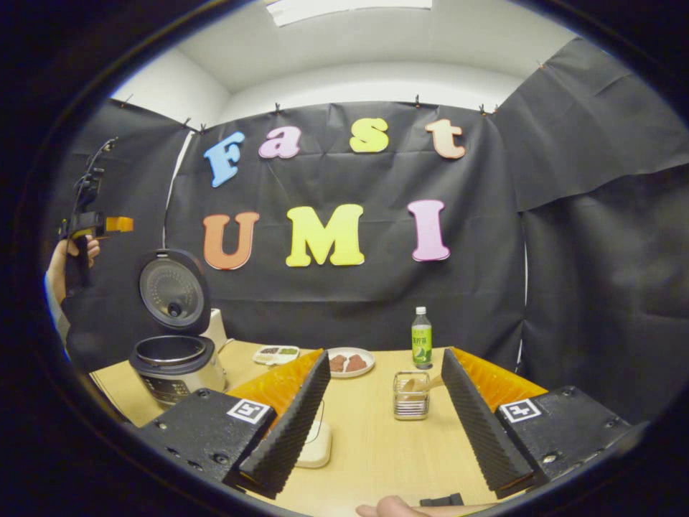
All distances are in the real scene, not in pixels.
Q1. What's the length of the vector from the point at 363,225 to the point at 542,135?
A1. 99.9 centimetres

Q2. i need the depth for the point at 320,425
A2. 36.1 centimetres

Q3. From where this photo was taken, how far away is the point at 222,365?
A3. 64.7 centimetres

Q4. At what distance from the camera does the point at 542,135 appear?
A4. 57.8 centimetres

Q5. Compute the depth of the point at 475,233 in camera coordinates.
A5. 92.6 centimetres

